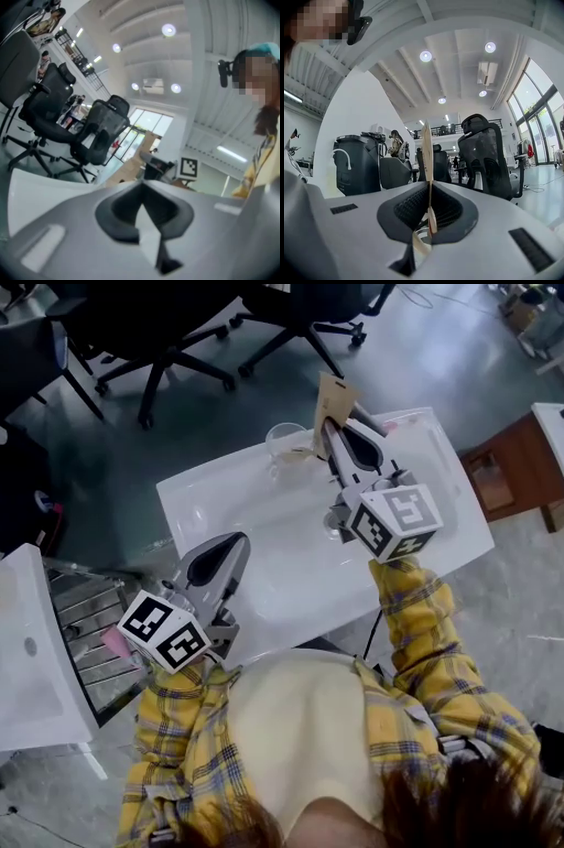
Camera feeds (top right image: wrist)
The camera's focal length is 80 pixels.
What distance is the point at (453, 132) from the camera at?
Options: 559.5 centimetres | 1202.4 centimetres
559.5 centimetres
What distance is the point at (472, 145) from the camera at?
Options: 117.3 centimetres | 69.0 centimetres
69.0 centimetres
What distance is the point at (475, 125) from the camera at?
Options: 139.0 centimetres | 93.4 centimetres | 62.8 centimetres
62.8 centimetres
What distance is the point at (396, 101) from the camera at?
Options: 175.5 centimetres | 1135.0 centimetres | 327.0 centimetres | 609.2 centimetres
609.2 centimetres
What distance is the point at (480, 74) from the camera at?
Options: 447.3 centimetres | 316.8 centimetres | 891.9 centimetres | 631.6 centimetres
316.8 centimetres
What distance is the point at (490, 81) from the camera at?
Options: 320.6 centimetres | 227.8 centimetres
320.6 centimetres
